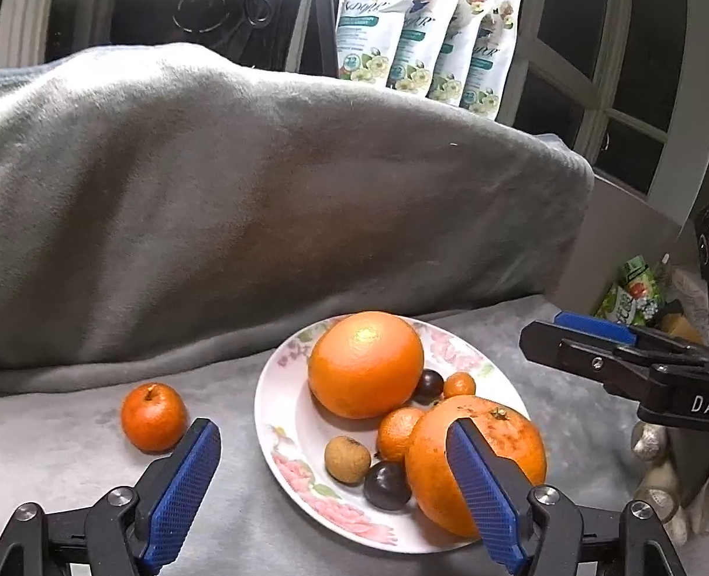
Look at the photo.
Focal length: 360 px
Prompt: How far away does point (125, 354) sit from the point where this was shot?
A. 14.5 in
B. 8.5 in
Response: B

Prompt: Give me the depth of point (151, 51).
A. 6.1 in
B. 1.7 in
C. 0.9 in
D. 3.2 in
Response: A

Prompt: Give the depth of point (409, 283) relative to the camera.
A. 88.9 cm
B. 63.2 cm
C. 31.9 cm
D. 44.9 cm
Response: C

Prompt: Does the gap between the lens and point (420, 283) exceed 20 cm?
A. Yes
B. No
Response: A

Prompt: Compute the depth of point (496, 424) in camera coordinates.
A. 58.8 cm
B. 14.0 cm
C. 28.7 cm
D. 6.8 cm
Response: B

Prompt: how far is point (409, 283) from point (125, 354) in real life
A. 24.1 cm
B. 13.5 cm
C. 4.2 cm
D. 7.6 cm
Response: A

